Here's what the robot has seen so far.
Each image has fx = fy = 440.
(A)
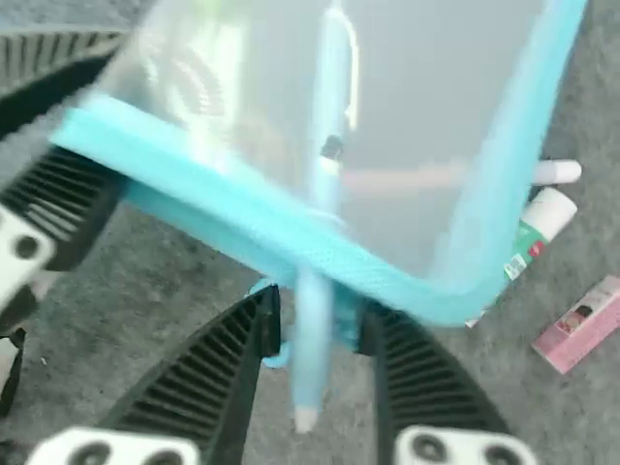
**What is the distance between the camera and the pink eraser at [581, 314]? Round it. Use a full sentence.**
The photo places the pink eraser at [581, 314] at a depth of 24 cm.

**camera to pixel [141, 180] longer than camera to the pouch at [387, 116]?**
no

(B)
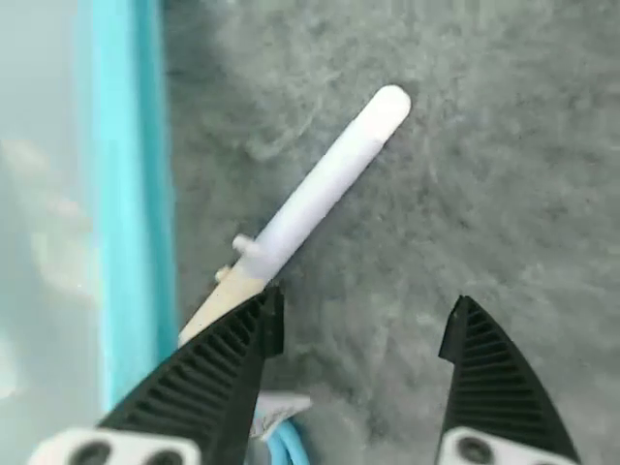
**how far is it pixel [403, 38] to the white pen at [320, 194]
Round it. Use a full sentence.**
The 3D distance between pixel [403, 38] and the white pen at [320, 194] comes to 5 cm.

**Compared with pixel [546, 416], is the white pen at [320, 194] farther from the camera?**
yes

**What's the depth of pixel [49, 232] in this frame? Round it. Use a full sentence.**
From the lens, pixel [49, 232] is about 16 cm away.

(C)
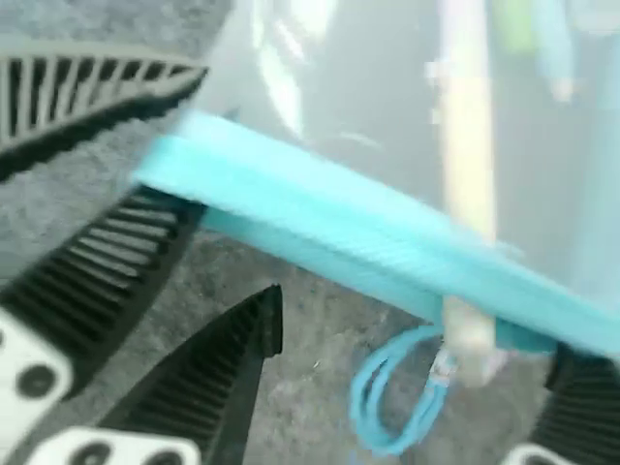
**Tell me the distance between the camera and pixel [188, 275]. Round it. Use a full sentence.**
The scene depth at pixel [188, 275] is 19 cm.

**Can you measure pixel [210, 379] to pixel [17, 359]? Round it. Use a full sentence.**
In the real scene, pixel [210, 379] and pixel [17, 359] are separated by 4 cm, point to point.

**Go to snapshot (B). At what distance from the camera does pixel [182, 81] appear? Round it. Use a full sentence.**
The range from the camera to pixel [182, 81] is 14 cm.

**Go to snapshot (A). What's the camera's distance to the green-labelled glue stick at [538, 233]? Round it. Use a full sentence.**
The green-labelled glue stick at [538, 233] sits 22 cm from the camera.

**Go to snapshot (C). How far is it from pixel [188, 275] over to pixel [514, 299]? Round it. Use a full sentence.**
A string stretched from pixel [188, 275] to pixel [514, 299] would measure 14 cm.

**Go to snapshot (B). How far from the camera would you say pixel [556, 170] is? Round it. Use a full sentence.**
The distance between the camera and pixel [556, 170] comes out to 13 cm.

